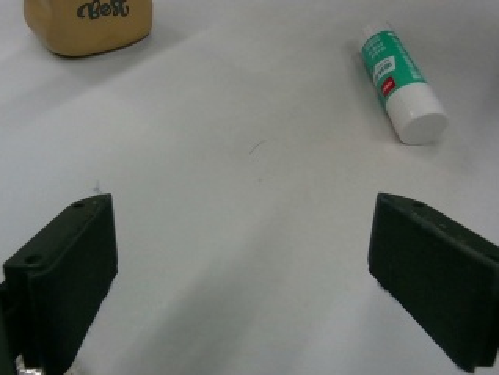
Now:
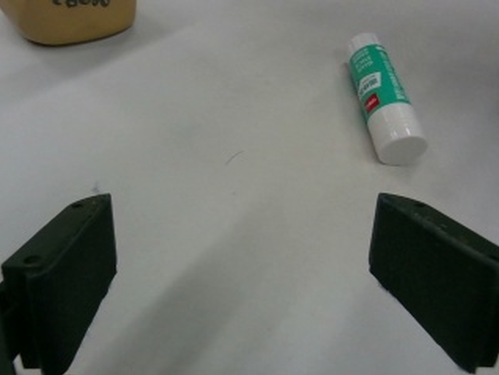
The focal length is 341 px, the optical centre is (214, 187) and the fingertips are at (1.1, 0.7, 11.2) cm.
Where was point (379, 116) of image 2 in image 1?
[397, 97]
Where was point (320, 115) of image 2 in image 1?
[338, 101]
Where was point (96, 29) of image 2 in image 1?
[116, 38]
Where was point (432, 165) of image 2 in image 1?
[454, 141]
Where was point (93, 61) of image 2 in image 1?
[114, 69]
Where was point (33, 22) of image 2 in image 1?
[59, 36]
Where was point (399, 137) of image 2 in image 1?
[418, 116]
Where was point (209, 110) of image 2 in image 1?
[228, 105]
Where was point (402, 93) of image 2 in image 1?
[418, 73]
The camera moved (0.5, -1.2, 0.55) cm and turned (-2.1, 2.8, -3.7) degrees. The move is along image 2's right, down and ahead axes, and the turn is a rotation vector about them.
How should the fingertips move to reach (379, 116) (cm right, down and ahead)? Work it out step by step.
Match in image 1: (397, 97)
Lens distortion: small
Without the rotation = (397, 97) rotated by (2.1, -2.8, 3.7) degrees = (383, 97)
Parallax in y = 97 - 116 = -19 px
Pixels from centre = 97 - 187 = -90 px
Depth = (focal length * move down - pixels from centre * move ahead) / parallax = (341 * (-1.2) - (-90) * 0.55) / (-19) = (-409.2 - (-49.5)) / (-19) = -359.7 / (-19) = 18.9 cm
Right of the camera = (x - centre x) * depth / focal length = (379 - 214) * 18.9 / 341 = 9.1 cm
Down from the camera = (y - centre y) * depth / focal length = (116 - 187) * 18.9 / 341 = -3.9 cm
Offset = (right, down, depth) - fingertips = (9.1, -3.9, 18.9) - (1.1, 0.7, 11.2) = (8.0, -4.6, 7.7) cm
Would closing now pinch that exact spot? no
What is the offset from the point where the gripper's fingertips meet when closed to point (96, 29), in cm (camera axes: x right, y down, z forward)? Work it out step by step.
Match in image 1: (116, 38)
Lens distortion: small
Without the rotation = (116, 38) rotated by (2.1, -2.8, 3.7) degrees = (106, 14)
Parallax in y = 14 - 29 = -15 px
Pixels from centre = 14 - 187 = -173 px
Depth = (focal length * move down - pixels from centre * move ahead) / parallax = (341 * (-1.2) - (-173) * 0.55) / (-15) = (-409.2 - (-95.15)) / (-15) = -314.05 / (-15) = 20.9 cm
Right of the camera = (x - centre x) * depth / focal length = (96 - 214) * 20.9 / 341 = -7.2 cm
Down from the camera = (y - centre y) * depth / focal length = (29 - 187) * 20.9 / 341 = -9.7 cm
Offset = (right, down, depth) - fingertips = (-7.2, -9.7, 20.9) - (1.1, 0.7, 11.2) = (-8.3, -10.4, 9.7) cm
Would closing now pinch that exact spot? no
